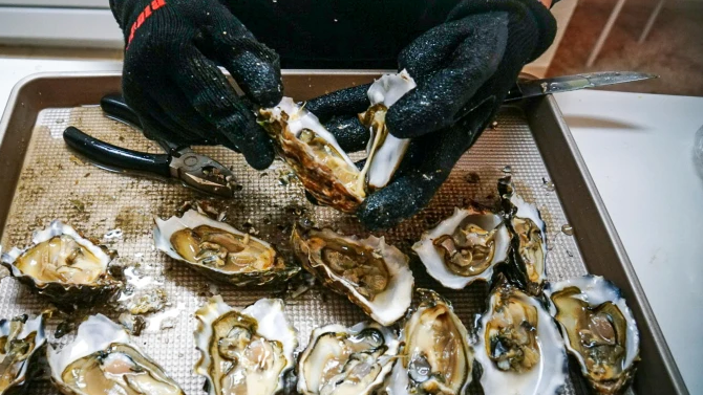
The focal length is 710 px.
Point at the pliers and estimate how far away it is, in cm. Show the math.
Pixel: (152, 163)
Endpoints: (68, 128), (234, 187)
Size in pixels = √((234 − 68)² + (187 − 128)²) = 176 px
Actual size ≈ 13.1 cm
Depth = focal length × actual size ÷ size in pixels = 710 × 13.1 ÷ 176 = 52.8 cm
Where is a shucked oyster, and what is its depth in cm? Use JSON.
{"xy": [246, 365], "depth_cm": 44.7}
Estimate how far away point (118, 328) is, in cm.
45.3
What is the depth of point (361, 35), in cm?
58.1
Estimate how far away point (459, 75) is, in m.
0.42
